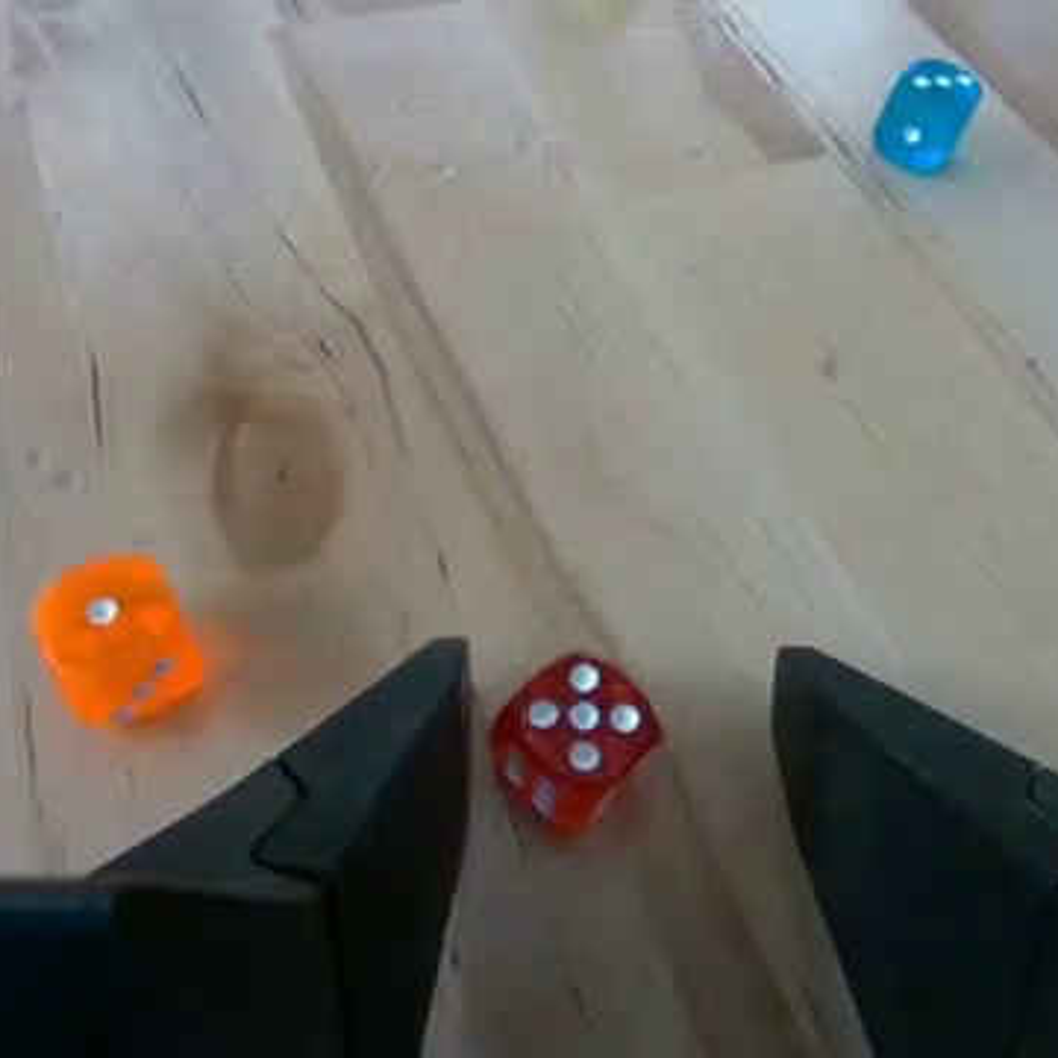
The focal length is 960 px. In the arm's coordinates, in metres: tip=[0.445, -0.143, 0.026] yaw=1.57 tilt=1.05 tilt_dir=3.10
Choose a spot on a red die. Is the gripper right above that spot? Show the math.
Red die: pixel (571, 745)
Going straight down, the gripper lands at: (627, 703)
Error right in the image ≈ -0.007 m
Error up in the image ≈ -0.009 m
Image right, in the arm's axes = (cos(yaw), sin(yaw)) = (cos(1.57), sin(1.57)) = (0.001, 1.000)
Image up, in the arm's axes = (-sin(yaw), cos(yaw)) = (-1.000, 0.001)
Move = error right · image right + error up · image up = -0.007 · (0.001, 1.000) + (-0.009) · (-1.000, 0.001) = (0.009, -0.007) m
Goal = tip + move = (0.445, -0.143) + (0.009, -0.007) = (0.454, -0.150) m
Distance to move = √(0.009² + (-0.007)²) = 0.011 m
Lined up (within 0.02 m)? 0.011 < 0.02, so yes
